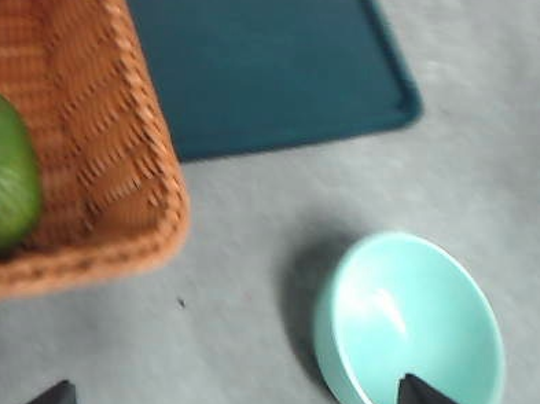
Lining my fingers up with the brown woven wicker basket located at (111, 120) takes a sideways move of 6.9 cm to the left.
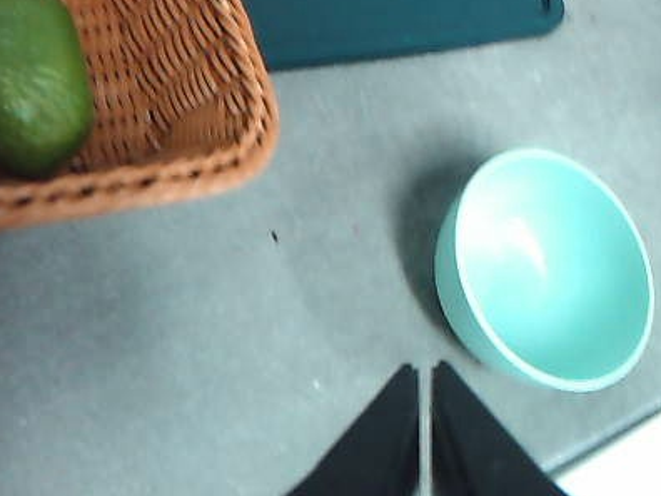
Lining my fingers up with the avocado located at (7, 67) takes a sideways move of 14.6 cm to the left.
